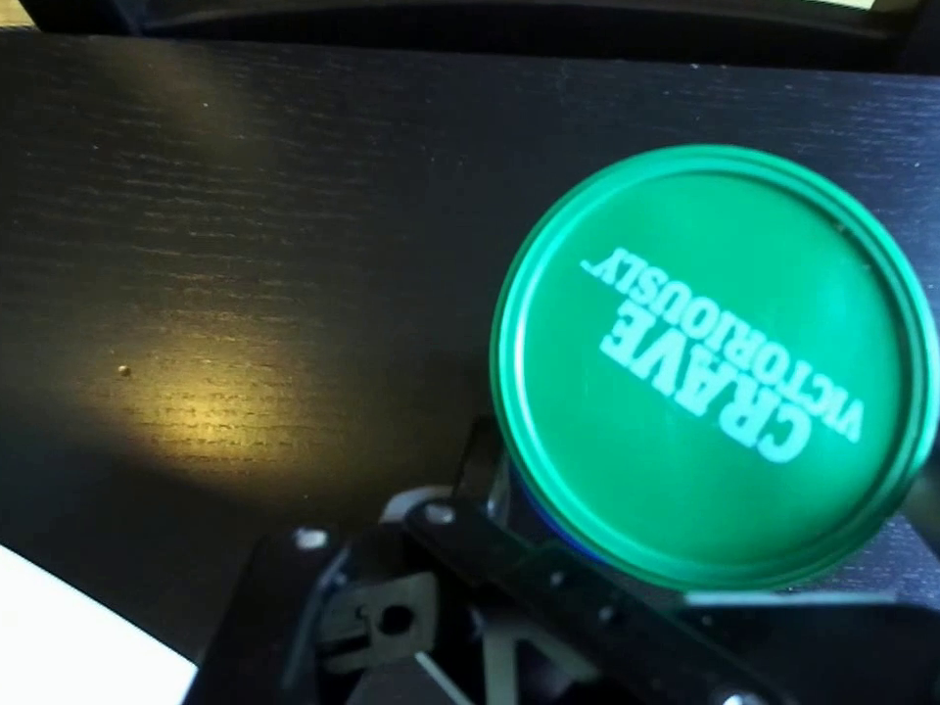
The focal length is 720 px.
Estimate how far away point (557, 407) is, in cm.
14.1
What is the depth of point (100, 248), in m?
0.264
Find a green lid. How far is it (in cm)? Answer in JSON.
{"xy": [716, 351], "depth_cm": 14.4}
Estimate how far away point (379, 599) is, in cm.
11.2
